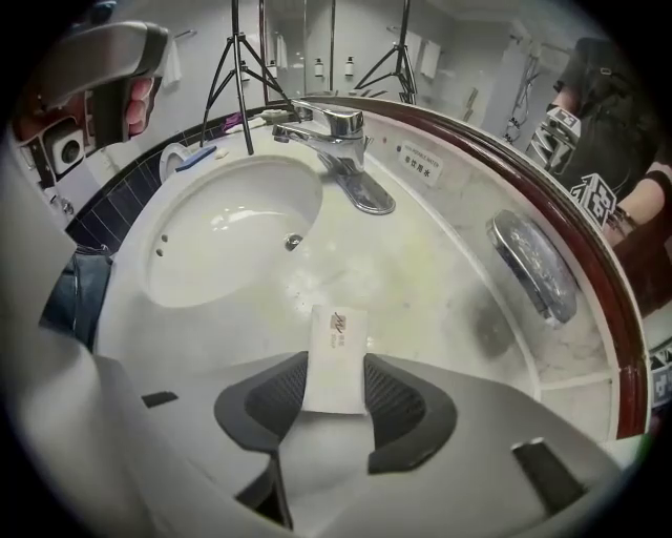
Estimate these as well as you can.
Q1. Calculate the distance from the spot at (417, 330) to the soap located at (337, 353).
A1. 7.8 cm.

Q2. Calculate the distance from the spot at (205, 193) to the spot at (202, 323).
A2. 38.4 cm.

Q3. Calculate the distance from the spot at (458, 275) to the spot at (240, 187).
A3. 49.8 cm.

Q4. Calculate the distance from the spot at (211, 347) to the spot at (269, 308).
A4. 6.4 cm.

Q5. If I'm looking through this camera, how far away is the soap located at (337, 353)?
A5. 9.8 cm.

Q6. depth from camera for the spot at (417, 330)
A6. 12.9 cm.

